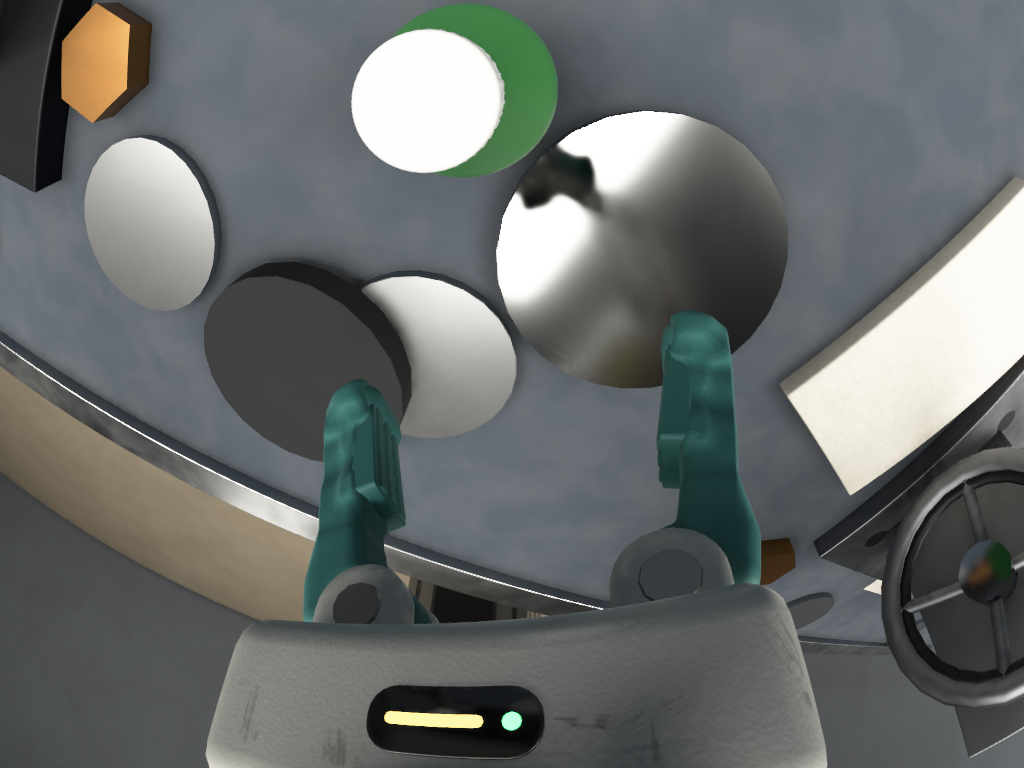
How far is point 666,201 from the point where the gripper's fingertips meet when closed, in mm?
129

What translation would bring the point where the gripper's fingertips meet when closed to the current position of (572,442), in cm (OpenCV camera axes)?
(3.7, 4.0, 17.9)

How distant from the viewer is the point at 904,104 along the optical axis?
6.08 inches

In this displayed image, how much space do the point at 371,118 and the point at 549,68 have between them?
64mm

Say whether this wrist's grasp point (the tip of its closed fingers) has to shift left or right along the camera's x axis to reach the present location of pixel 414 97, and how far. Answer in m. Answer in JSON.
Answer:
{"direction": "left", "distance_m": 0.020}

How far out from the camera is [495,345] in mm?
249

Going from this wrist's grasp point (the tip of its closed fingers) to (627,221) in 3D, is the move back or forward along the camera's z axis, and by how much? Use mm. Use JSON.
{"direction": "forward", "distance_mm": 80}

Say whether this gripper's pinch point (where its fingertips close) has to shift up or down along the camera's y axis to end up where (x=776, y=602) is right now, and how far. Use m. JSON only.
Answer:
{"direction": "down", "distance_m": 0.025}

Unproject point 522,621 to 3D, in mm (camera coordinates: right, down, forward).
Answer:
(1, 27, 48)

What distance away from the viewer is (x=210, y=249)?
21.3 centimetres

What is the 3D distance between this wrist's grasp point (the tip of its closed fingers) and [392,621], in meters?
0.073

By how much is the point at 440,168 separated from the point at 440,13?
62 mm

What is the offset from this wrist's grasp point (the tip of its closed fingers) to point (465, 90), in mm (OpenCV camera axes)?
(-11, -50, -52)

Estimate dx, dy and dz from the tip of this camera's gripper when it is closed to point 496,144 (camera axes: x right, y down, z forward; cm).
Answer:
(-0.6, -6.1, -1.1)

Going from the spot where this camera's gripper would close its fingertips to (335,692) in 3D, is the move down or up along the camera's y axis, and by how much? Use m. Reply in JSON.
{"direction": "down", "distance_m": 0.037}

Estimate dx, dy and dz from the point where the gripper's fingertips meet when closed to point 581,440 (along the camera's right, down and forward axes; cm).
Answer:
(4.3, 3.8, 17.8)

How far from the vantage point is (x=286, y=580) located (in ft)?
6.755

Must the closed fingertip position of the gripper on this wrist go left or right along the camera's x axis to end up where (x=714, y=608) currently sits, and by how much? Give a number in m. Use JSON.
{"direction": "right", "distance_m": 0.018}

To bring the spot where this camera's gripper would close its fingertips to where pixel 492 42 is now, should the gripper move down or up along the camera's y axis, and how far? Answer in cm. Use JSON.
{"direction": "up", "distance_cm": 8.1}
